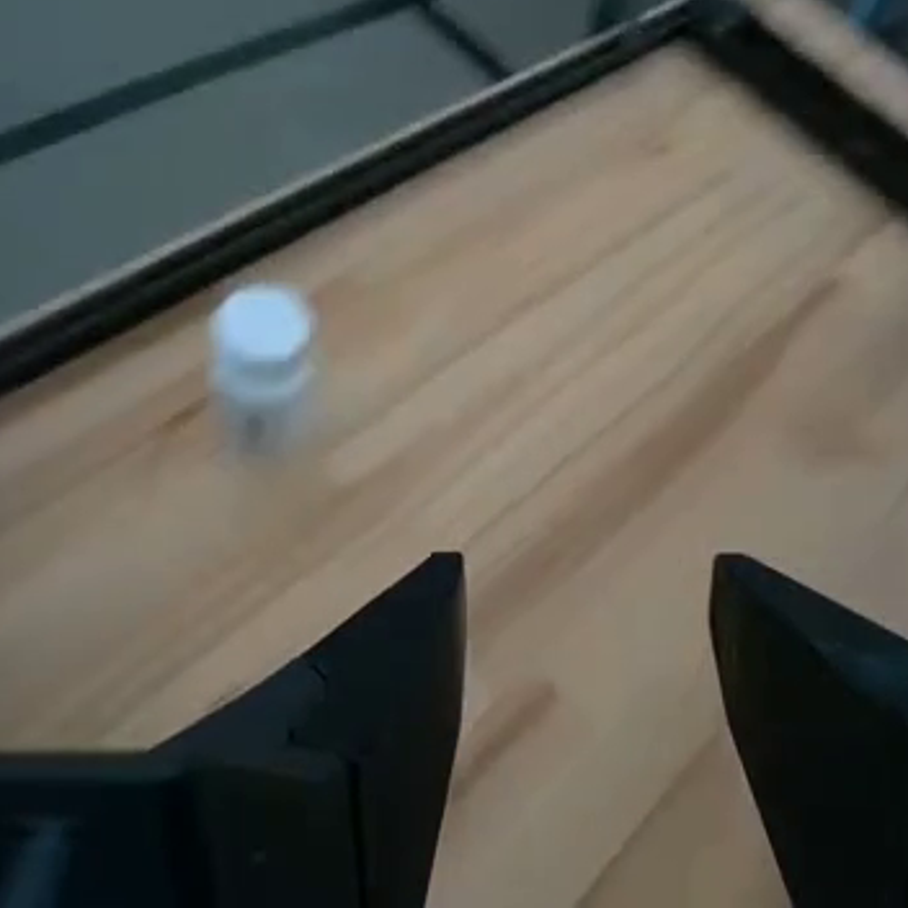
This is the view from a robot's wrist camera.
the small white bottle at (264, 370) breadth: 0.050 m
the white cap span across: 0.046 m
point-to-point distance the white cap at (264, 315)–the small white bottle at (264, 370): 0.027 m
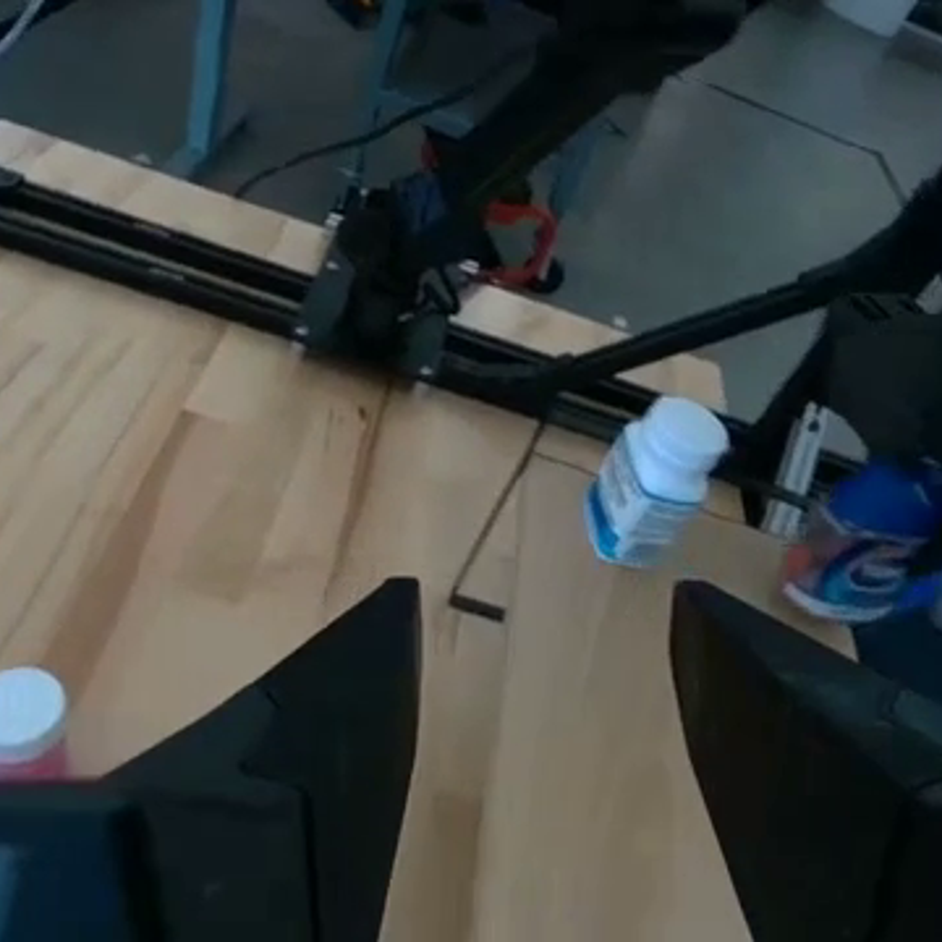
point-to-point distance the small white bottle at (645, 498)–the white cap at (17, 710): 0.305 m
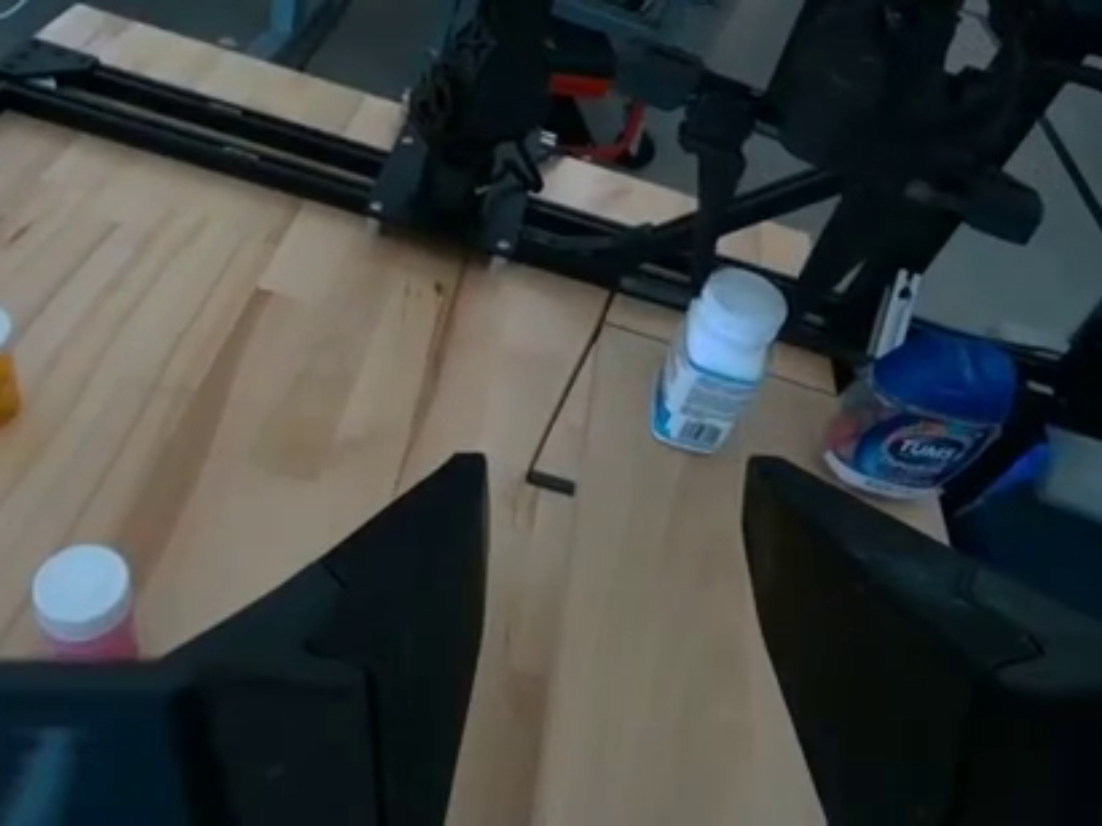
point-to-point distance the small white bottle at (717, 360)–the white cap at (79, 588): 0.304 m
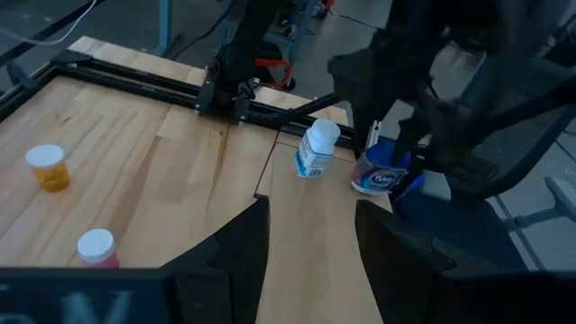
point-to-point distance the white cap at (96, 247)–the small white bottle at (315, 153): 0.306 m
